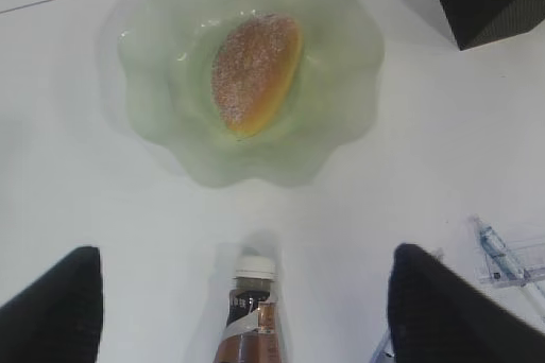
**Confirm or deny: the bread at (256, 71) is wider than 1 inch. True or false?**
True.

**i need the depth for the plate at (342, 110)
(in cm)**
Looks like 45.0 centimeters.

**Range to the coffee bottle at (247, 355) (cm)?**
It's about 38.2 centimeters away.

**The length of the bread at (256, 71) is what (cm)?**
Maybe 10.3 centimeters.

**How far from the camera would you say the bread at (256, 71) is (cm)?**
41.3 centimeters, roughly.

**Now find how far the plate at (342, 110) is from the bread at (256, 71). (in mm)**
It comes to 88 millimeters.

